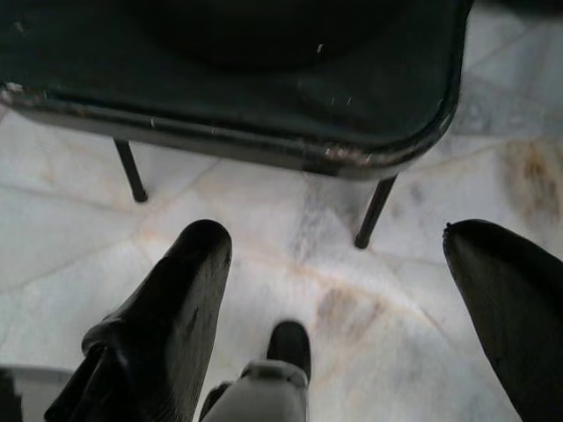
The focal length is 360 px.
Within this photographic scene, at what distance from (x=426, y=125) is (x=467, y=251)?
171 millimetres

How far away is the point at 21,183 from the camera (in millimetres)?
686

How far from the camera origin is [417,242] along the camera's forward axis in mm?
632

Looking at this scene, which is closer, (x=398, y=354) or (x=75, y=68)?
(x=75, y=68)

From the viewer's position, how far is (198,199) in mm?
664

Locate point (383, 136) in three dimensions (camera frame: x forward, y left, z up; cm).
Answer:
(23.6, -6.7, 4.7)

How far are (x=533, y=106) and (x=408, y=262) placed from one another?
0.39m

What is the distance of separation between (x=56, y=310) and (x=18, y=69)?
1.752 ft

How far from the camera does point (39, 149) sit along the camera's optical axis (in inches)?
27.43

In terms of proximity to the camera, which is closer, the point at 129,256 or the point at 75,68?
the point at 75,68

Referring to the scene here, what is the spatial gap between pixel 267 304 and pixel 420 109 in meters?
0.47

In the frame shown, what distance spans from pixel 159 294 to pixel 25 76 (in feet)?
0.91

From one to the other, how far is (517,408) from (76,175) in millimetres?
764

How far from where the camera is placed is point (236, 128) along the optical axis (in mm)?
244

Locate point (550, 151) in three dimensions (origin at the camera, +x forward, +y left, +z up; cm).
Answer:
(65.4, -49.8, 10.5)

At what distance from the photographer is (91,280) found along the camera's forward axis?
2.131 ft

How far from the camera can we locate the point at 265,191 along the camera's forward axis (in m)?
0.66

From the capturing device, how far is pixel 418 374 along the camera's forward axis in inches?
23.57

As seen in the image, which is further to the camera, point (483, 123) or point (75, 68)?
point (483, 123)

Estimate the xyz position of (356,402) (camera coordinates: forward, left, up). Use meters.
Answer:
(0.597, -0.125, -0.331)

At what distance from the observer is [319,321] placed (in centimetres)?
62.0
